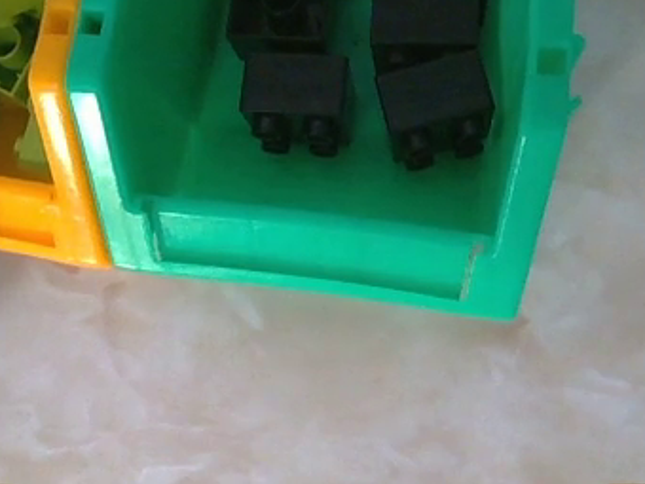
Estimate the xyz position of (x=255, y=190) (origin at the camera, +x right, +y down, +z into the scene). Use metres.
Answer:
(-0.023, -0.017, 0.253)

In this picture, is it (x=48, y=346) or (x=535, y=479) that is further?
(x=48, y=346)

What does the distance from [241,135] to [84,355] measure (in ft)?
0.308

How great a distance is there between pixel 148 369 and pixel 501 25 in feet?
0.521

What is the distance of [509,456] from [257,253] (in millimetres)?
101

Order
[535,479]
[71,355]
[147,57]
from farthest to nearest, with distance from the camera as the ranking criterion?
[71,355], [535,479], [147,57]

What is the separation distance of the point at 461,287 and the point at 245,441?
0.091m

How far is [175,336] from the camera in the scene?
25.4 cm

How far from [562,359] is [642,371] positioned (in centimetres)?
2.4

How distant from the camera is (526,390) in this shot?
23.4 centimetres

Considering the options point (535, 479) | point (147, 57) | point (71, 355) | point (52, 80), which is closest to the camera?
point (52, 80)

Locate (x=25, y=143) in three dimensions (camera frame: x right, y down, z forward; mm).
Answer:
(-93, -31, 233)

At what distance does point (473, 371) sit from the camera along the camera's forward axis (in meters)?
0.237

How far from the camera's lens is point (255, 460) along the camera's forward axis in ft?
0.797

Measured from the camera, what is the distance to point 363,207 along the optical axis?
24.7 centimetres

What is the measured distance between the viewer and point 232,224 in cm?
20.8

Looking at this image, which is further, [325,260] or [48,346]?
[48,346]

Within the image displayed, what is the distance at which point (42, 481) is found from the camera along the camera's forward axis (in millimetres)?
252

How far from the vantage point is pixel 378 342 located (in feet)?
0.798

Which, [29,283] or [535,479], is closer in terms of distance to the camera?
[535,479]

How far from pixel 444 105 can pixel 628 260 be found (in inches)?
3.09

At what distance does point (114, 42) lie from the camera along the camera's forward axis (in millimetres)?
186

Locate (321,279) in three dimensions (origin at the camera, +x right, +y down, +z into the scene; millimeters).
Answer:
(0, 11, 213)
